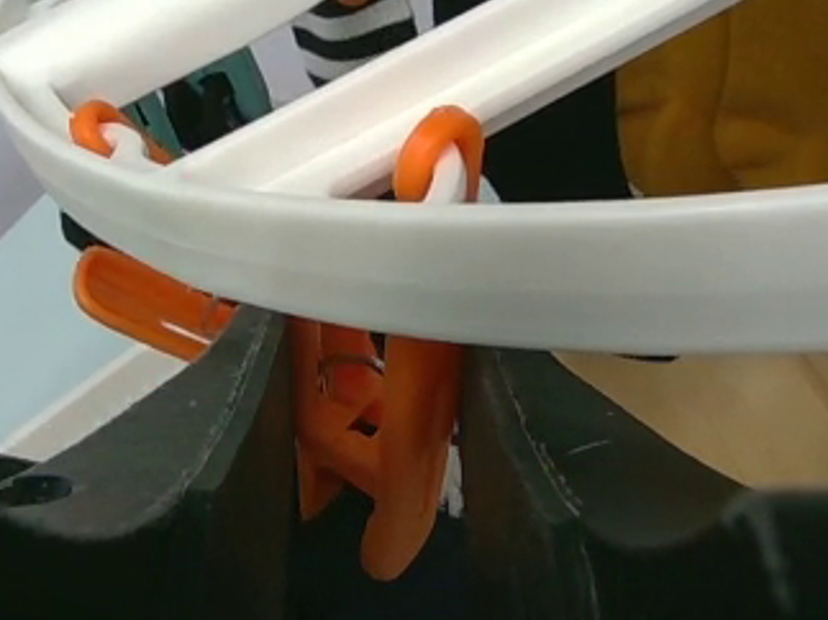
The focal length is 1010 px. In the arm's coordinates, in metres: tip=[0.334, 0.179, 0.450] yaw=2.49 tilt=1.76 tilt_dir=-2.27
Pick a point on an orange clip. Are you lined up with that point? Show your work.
Orange clip: pixel (390, 462)
Spot straight below the gripper: (380, 301)
Gap right in the picture ≈ 0.000 m
Gap up in the picture ≈ -0.025 m
Picture right, in the arm's axes = (cos(yaw), sin(yaw)) = (cos(2.49), sin(2.49)) = (-0.795, 0.606)
Picture up, in the arm's axes = (-sin(yaw), cos(yaw)) = (-0.606, -0.795)
Move = gap right × picture right + gap up × picture up = 0.000 × (-0.795, 0.606) + (-0.025) × (-0.606, -0.795) = (0.015, 0.020) m
Target = tip + move = (0.334, 0.179) + (0.015, 0.020) = (0.349, 0.199) m
Distance to move = √(0.015² + 0.020²) = 0.025 m
Lined up (within 0.02 m)? 0.025 ≥ 0.02, so no
